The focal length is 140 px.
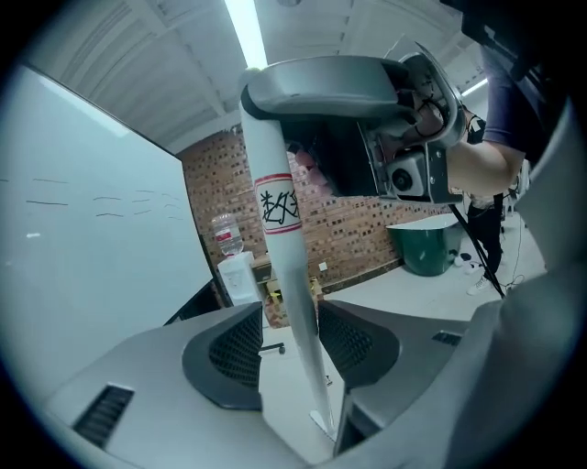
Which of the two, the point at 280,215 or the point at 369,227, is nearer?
the point at 280,215

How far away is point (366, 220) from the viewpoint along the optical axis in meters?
1.575

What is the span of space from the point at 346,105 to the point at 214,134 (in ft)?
6.913

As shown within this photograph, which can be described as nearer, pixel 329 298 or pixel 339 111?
pixel 339 111

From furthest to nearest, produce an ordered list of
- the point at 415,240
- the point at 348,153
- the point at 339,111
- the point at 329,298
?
1. the point at 329,298
2. the point at 415,240
3. the point at 348,153
4. the point at 339,111

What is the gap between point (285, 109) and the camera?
7.0cm

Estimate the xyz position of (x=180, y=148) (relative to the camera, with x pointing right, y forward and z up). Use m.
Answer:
(-1.540, 1.509, 1.146)

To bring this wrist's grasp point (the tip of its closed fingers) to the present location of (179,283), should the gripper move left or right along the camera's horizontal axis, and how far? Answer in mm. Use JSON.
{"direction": "left", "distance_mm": 530}

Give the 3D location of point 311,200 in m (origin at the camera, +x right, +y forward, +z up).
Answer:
(0.265, 1.563, 0.333)

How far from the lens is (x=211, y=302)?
5.167 feet

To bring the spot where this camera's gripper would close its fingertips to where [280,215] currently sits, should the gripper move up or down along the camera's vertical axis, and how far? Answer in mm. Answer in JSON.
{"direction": "up", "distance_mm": 62}

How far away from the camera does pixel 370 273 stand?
161.8cm

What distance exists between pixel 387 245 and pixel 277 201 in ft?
6.648

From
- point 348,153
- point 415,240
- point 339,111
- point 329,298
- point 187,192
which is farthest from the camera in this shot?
point 329,298

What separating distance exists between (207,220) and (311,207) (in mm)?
1284

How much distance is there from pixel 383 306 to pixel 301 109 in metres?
1.621

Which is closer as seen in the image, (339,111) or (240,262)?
(339,111)

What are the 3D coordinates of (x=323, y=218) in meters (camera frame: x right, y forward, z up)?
(0.407, 1.581, 0.123)

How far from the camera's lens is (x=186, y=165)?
1531mm

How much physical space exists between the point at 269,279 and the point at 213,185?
4.276 ft

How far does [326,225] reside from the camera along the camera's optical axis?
158.9 cm

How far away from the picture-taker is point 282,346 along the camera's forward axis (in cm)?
97.0

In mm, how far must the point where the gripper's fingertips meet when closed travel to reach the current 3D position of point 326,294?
1786

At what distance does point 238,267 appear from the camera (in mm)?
1257

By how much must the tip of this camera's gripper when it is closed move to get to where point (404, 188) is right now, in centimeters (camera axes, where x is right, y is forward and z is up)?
(9.6, -1.1, 9.0)

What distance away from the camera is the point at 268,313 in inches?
49.35

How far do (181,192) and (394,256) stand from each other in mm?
2402
